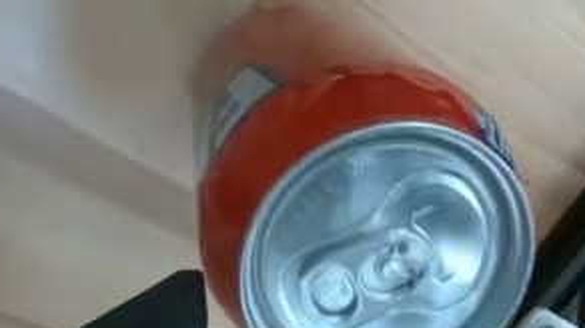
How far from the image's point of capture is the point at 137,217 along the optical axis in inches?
9.19

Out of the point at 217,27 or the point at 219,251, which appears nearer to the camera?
the point at 219,251

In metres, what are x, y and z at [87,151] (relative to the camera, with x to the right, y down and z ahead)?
(-0.067, -0.004, 0.224)

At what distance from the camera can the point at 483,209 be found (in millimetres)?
113

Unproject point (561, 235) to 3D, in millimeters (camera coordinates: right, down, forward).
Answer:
(109, 29, 255)

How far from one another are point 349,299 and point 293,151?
28mm

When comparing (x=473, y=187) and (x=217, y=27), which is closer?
(x=473, y=187)

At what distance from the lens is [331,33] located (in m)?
0.222

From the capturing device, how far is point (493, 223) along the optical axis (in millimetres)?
115

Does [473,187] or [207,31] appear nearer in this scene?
[473,187]

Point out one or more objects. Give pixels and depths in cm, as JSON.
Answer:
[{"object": "orange can", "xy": [367, 249], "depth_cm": 11.1}]

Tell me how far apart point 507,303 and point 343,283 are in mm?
36

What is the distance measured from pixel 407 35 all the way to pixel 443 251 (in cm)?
12.7

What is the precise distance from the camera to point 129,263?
23.8 centimetres

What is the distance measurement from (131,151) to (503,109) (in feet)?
0.440

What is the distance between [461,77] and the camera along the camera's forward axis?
0.232 metres

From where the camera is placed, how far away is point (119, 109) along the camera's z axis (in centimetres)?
22.1

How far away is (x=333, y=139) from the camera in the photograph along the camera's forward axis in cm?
10.8
